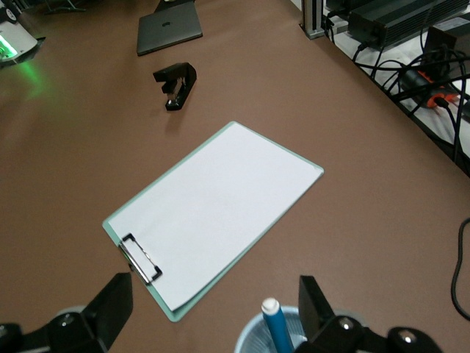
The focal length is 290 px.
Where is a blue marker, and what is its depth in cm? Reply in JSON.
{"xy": [273, 315], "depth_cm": 22.6}
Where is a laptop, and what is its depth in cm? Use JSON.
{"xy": [172, 26], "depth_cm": 94.6}
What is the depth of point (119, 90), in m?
0.759
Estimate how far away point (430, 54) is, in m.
0.484
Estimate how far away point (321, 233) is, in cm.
38.5
